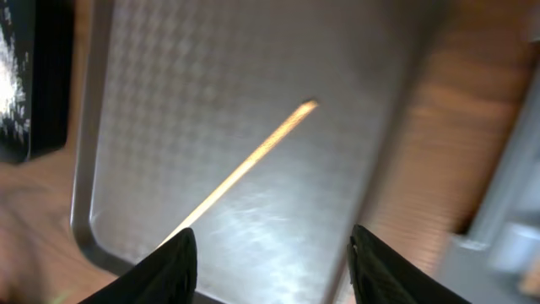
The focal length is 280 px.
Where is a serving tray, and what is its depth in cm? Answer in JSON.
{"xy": [252, 68], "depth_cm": 24.3}
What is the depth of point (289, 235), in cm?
25.9
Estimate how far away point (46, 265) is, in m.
0.353
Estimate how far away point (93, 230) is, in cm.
31.8
